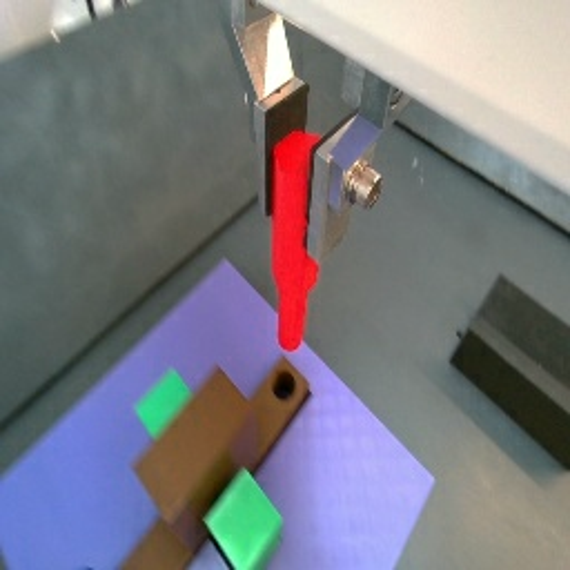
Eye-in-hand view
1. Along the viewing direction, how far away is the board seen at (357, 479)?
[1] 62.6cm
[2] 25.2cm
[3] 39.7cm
2
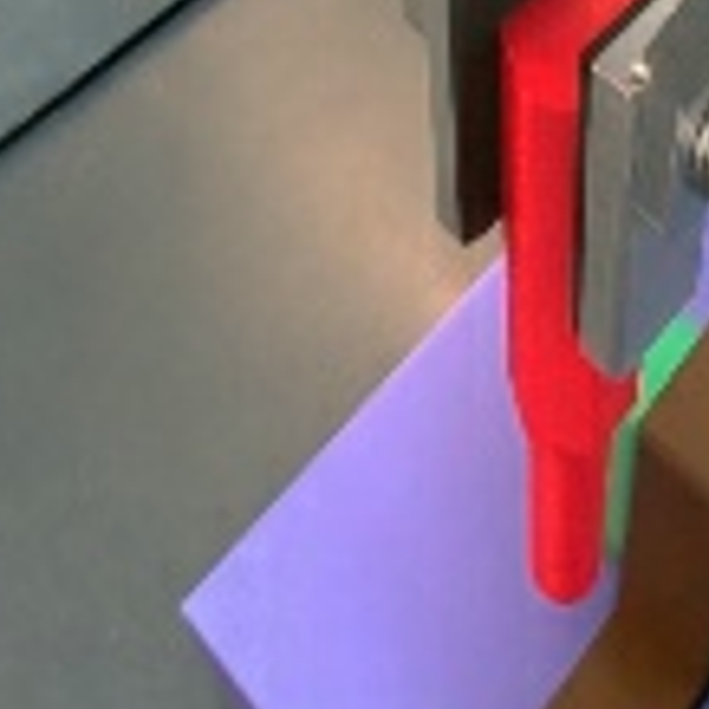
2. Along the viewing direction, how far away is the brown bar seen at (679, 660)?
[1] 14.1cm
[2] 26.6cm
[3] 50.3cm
2
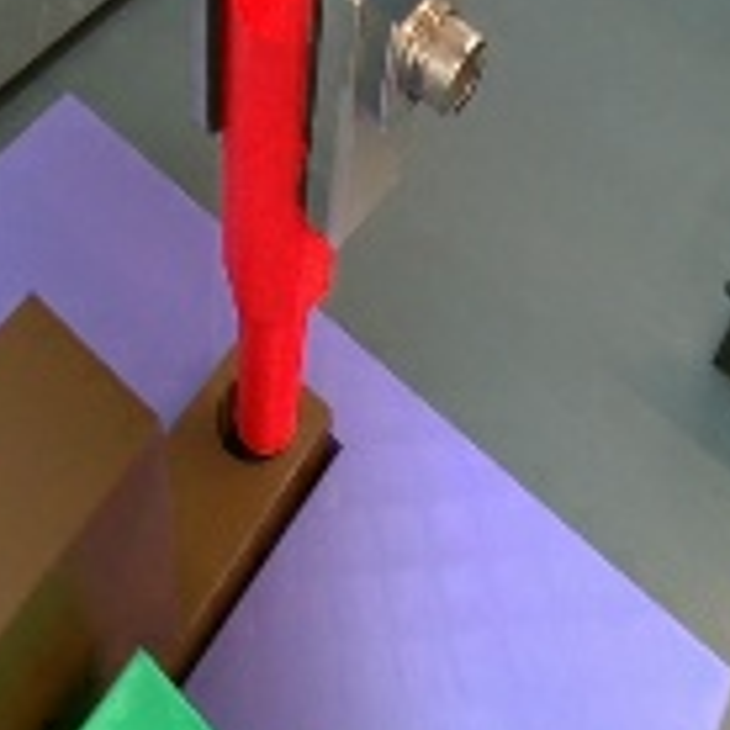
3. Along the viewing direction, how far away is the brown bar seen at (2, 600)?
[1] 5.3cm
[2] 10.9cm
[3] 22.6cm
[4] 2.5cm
2
